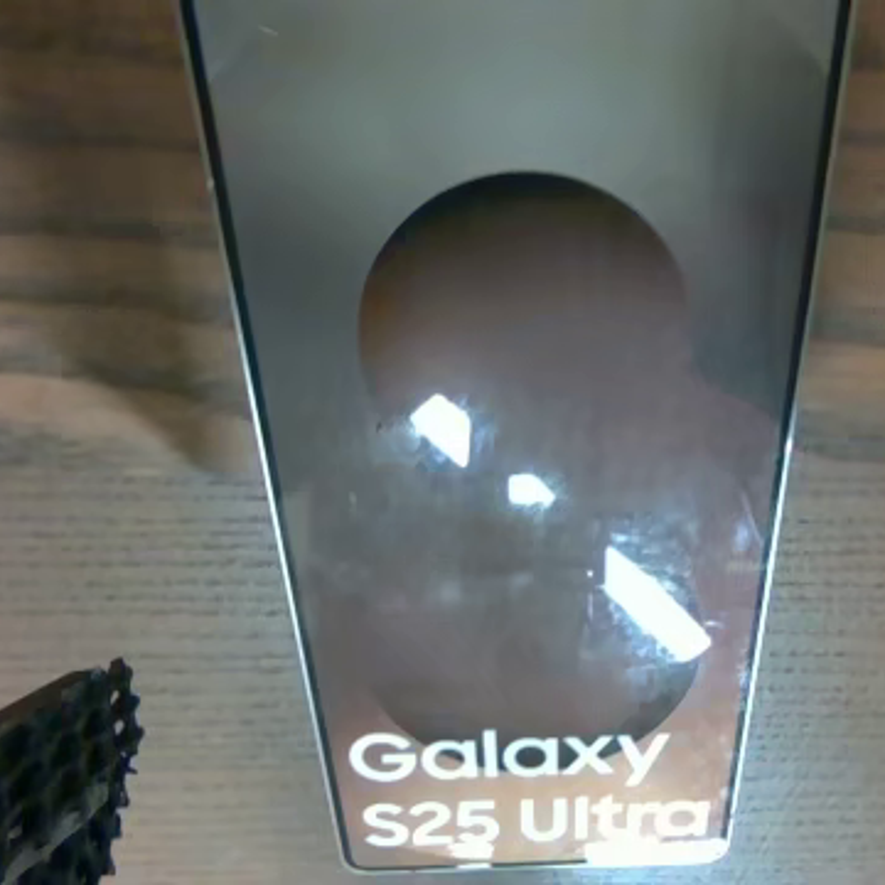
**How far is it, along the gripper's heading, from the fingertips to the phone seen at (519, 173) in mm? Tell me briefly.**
About 33 millimetres.

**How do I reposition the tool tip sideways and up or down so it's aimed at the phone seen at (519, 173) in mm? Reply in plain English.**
Needs 2 millimetres left and 59 millimetres up to point at the phone seen at (519, 173).

